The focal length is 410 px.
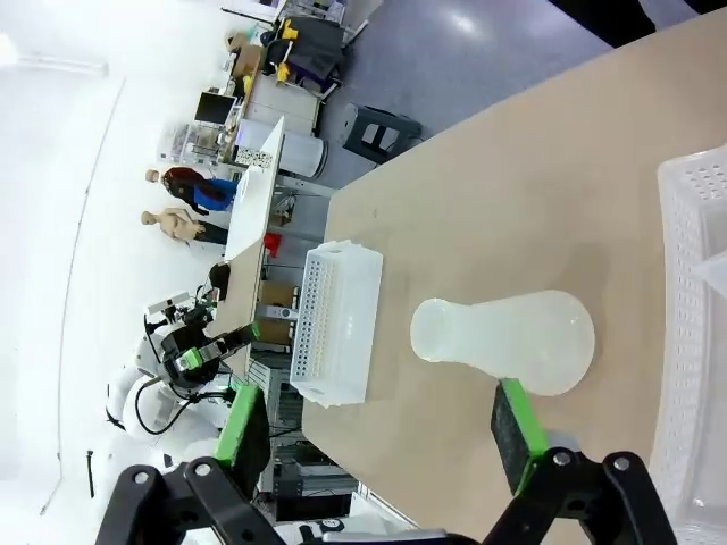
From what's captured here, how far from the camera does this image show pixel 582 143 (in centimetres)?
38.7

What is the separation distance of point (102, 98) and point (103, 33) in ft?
2.801

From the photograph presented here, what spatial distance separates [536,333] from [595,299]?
0.087 meters

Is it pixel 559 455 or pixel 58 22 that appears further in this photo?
pixel 58 22

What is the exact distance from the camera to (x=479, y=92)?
73.83 inches

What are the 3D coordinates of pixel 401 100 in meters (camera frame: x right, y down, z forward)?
(0.238, -1.218, 2.603)

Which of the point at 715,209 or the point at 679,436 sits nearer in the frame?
the point at 679,436

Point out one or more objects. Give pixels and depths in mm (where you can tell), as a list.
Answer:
- empty frosted conical flask [510, 337]: 313 mm
- white basket [333, 324]

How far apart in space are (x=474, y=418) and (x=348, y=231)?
525 mm

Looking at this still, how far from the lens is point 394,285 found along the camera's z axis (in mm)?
678

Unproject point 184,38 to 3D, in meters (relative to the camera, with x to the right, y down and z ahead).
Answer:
(-1.903, -2.534, 3.484)

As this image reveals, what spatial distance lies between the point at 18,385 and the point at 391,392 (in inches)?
183.39

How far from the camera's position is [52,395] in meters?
3.413

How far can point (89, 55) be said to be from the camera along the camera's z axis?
3286 millimetres

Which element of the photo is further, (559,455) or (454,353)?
(454,353)

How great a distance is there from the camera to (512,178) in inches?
18.76

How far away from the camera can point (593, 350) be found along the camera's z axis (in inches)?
13.18

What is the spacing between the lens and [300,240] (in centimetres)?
413.7
